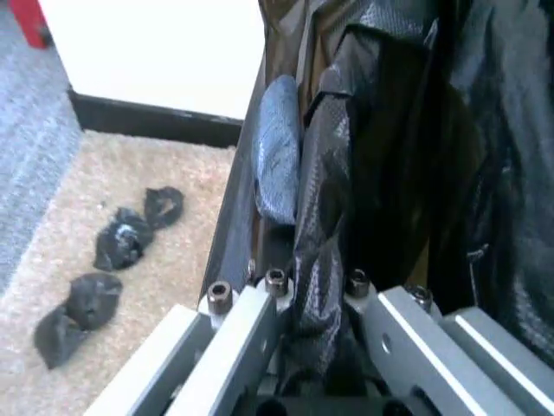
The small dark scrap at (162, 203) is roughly 5.9 cm across.
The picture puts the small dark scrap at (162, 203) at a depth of 45.2 cm.
